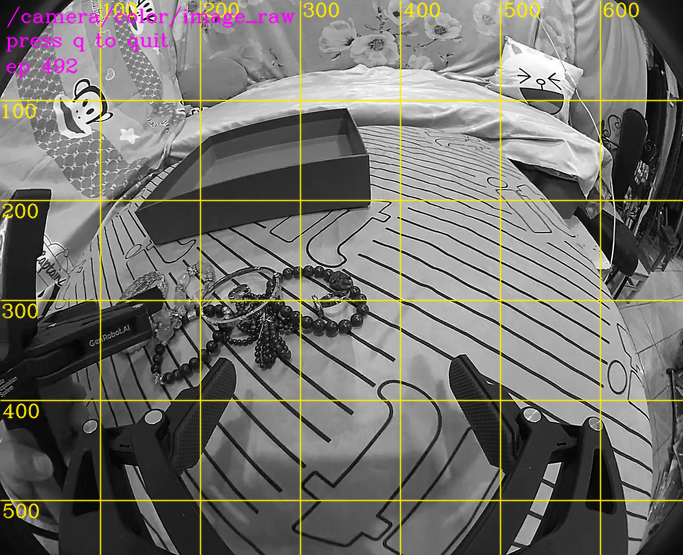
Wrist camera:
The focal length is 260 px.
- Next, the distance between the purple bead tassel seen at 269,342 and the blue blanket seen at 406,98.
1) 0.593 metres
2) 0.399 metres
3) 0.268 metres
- 1)
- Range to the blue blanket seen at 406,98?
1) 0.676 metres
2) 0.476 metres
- 2)
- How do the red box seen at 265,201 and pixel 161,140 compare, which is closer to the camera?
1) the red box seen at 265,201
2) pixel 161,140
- 1)
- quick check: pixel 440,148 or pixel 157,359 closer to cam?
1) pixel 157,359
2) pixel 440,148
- 1)
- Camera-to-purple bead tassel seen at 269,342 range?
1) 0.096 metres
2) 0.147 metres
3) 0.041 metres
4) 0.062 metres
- 2)
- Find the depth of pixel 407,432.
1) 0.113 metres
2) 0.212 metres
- 1)
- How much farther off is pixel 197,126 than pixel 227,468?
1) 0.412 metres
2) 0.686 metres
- 1)
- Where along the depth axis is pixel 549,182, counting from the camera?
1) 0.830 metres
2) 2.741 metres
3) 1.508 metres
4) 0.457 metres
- 4)
